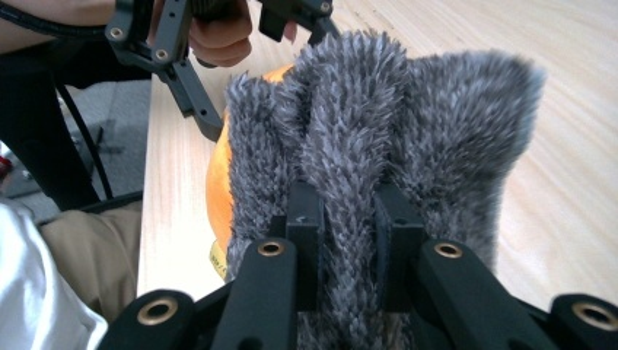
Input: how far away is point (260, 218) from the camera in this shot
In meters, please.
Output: 0.095 meters
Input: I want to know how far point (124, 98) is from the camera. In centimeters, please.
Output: 149.5 centimeters
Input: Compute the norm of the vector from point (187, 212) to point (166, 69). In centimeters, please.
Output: 10.9 centimeters
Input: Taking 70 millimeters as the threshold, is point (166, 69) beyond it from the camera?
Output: Yes
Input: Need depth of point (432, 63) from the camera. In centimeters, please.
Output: 9.2 centimeters
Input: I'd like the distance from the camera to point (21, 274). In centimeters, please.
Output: 24.9 centimeters
